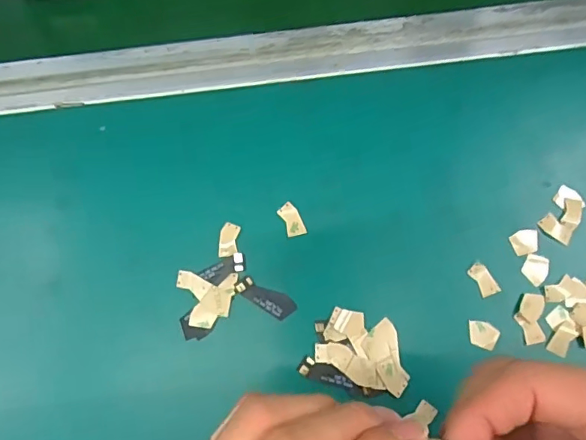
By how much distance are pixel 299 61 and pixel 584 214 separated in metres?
0.20

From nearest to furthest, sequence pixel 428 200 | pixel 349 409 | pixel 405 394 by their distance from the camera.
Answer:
pixel 349 409
pixel 405 394
pixel 428 200

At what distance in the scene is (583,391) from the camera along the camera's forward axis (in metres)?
0.16

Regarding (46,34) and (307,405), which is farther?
(46,34)

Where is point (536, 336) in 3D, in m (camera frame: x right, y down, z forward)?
(0.139, 0.067, 0.285)

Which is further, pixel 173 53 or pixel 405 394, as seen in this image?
pixel 173 53

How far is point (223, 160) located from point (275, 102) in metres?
0.05

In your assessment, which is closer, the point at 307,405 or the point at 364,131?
the point at 307,405

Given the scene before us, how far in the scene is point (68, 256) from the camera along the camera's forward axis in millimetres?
305

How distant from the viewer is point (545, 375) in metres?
0.16

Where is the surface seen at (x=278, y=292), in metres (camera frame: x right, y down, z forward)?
(-0.008, 0.043, 0.294)

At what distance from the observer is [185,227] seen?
11.87 inches

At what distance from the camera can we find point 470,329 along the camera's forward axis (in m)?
0.29

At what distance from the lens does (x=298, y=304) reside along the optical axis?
29.3cm

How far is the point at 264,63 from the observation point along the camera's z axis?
1.079ft

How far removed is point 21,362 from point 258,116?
0.680 feet

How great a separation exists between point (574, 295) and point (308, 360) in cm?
16.0

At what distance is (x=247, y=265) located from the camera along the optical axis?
0.30 metres

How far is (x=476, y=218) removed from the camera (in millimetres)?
305

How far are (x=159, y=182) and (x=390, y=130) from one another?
0.15 meters

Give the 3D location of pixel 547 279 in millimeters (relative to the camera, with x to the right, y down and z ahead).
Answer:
(149, 35, 294)

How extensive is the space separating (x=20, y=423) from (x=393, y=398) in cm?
21.5

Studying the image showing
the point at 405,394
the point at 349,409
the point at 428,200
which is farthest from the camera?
the point at 428,200
